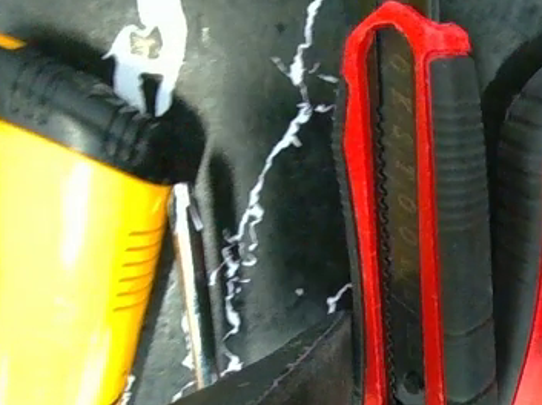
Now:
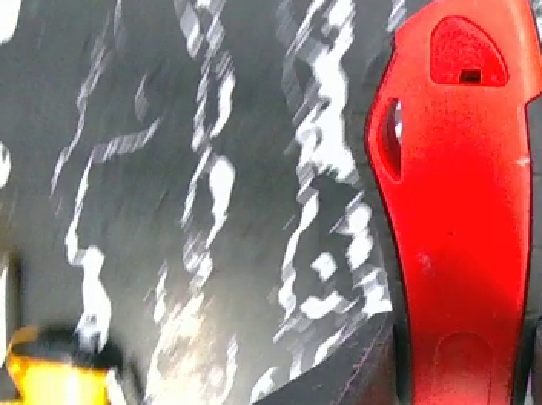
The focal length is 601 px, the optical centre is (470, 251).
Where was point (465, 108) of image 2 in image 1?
moved
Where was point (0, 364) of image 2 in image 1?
out of view
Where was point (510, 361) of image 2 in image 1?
moved
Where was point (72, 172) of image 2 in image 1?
out of view
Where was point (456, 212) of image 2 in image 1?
moved
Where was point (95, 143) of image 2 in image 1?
out of view
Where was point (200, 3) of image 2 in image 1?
out of view
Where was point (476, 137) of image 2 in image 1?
moved
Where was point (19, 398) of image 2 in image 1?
out of view
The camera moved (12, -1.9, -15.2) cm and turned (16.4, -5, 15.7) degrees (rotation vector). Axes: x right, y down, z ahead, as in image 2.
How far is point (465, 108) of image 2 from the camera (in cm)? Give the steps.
Match in image 1: it moved, so can't triangulate
Estimated depth ≈ 11.1 cm
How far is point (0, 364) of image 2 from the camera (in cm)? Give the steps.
Match in image 1: out of view, so can't triangulate
Estimated depth ≈ 26.5 cm
